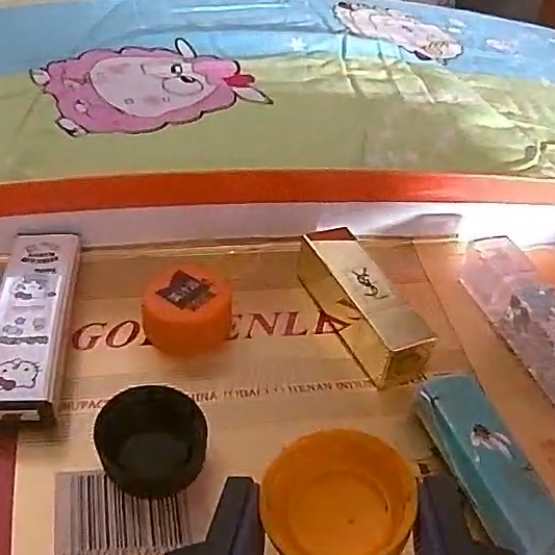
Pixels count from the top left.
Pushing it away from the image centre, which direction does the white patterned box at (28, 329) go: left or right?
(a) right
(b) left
(b) left
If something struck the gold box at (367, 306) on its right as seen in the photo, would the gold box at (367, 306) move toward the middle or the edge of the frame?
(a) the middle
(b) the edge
(a) the middle
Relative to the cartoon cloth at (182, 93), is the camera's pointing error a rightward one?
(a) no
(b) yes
(b) yes
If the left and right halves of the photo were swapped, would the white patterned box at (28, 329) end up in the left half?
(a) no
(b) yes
(a) no
